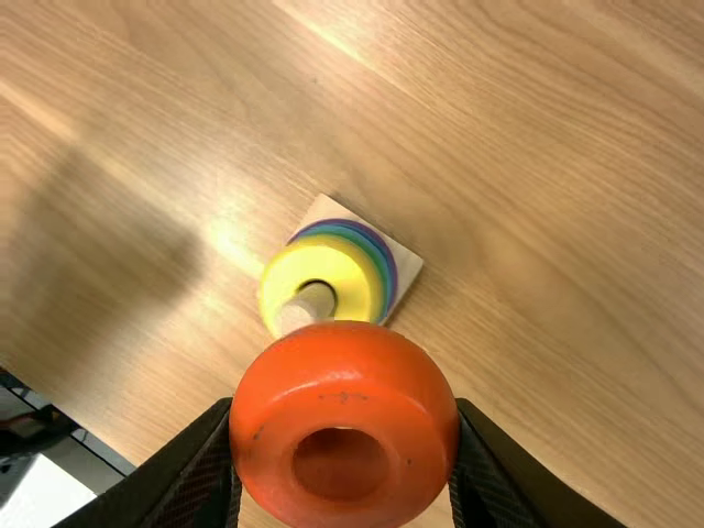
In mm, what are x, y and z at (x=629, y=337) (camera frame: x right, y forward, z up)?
(200, 296, -50)

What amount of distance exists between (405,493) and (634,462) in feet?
1.03

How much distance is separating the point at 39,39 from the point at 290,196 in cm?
21.9

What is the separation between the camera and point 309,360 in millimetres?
74

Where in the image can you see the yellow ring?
(329,262)

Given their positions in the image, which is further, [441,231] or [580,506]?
[441,231]

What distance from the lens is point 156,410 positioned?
1.052 feet

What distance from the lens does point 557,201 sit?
0.29 meters

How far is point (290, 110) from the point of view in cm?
30.1

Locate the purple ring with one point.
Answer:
(381,244)

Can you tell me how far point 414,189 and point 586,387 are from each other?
187mm

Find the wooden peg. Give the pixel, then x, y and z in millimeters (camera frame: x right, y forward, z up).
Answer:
[307,307], at (-13, 144, -14)

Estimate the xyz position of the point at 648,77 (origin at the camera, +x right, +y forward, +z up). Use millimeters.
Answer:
(204, 284, 127)

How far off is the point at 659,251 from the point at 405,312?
0.590 ft

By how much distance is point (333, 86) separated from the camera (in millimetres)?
298

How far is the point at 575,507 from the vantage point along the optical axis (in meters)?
0.05

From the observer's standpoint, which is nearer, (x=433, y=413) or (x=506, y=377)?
(x=433, y=413)

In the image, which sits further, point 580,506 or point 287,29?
point 287,29

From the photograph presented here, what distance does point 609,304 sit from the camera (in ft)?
0.97

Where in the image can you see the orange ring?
(342, 373)

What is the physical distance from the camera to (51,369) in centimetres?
32.4
